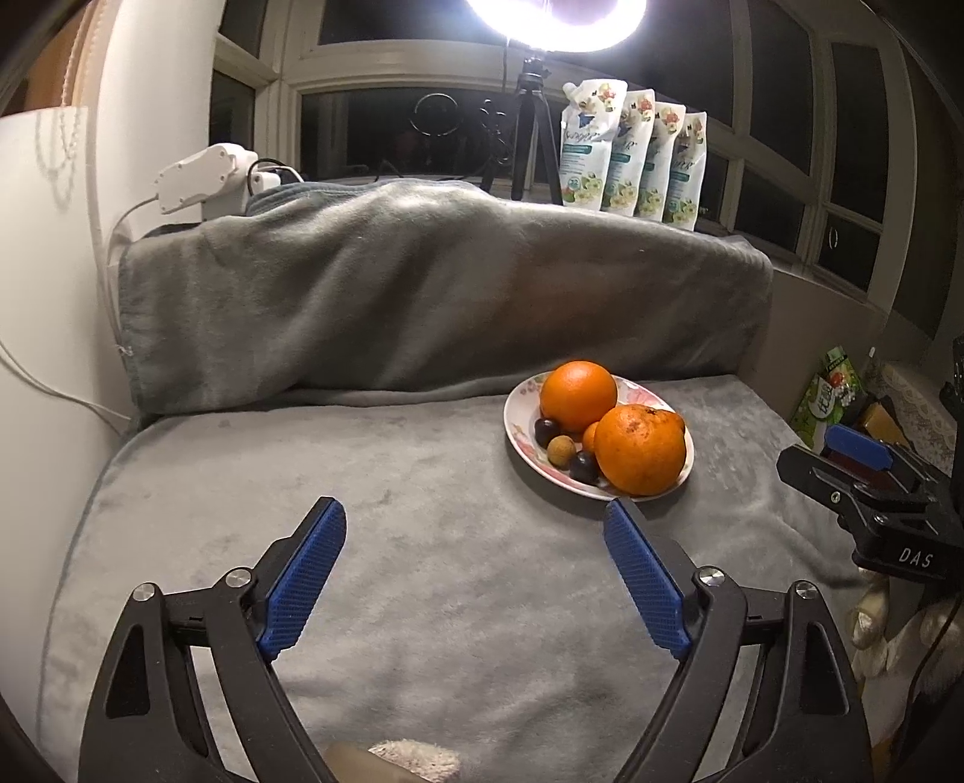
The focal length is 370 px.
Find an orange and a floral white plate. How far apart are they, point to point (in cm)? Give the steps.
Orange: at (577, 393), depth ≈ 31.1 cm
Floral white plate: at (520, 411), depth ≈ 33.5 cm
Offset across the image ≈ 5.0 cm
Depth offset = 33.5 - 31.1 = 2.4 cm
Distance = √(offset across the image² + depth offset²) = √(5.0² + 2.4²) = 5.5 cm
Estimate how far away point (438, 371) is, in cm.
38.3
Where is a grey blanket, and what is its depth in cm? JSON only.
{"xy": [403, 289], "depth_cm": 32.5}
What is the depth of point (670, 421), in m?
0.24
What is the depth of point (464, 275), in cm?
32.6
